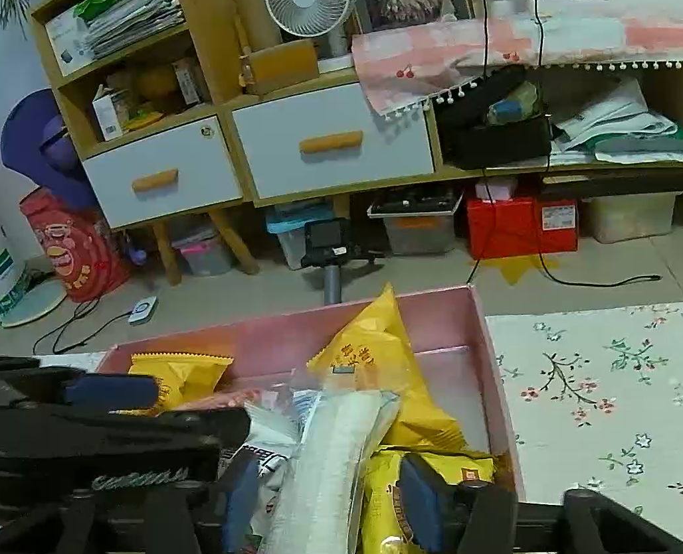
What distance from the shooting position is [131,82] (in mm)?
1045

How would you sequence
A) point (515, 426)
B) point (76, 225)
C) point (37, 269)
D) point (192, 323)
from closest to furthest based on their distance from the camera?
point (515, 426)
point (192, 323)
point (76, 225)
point (37, 269)

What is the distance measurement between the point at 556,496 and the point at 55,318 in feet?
4.702

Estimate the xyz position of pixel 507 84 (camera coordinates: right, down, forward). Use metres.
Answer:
(0.292, -0.349, 0.797)

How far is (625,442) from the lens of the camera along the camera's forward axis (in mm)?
213

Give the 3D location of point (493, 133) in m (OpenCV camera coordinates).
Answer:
(0.275, -0.269, 0.848)

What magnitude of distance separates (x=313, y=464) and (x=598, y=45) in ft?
2.934

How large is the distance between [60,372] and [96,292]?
123.3 cm

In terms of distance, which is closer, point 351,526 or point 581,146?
point 351,526

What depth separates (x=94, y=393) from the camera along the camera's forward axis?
20.4cm

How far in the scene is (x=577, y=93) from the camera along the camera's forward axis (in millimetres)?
851

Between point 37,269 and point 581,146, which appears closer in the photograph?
point 581,146

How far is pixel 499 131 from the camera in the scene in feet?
2.764

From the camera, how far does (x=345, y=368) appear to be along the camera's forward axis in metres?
0.212

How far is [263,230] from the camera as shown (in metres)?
1.172

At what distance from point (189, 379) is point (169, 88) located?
0.982 meters

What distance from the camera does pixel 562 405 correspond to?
24.6 centimetres

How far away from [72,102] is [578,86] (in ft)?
3.568

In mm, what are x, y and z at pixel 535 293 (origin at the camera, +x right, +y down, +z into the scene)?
(360, 23, 867)

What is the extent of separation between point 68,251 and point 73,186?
0.204 meters

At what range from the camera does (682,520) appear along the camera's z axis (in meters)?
0.166

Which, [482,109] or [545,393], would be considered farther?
[482,109]

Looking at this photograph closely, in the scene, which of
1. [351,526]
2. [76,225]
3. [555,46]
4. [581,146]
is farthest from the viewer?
[76,225]
